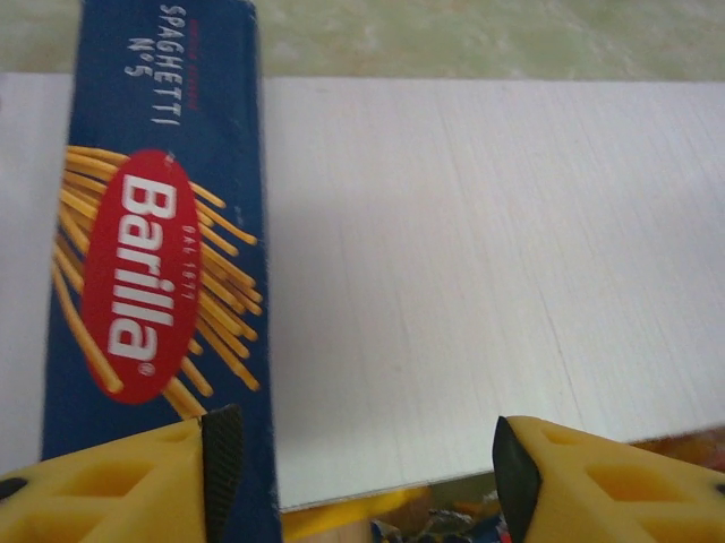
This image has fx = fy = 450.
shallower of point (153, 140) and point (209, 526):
point (209, 526)
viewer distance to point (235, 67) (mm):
185
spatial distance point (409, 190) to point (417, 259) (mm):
36
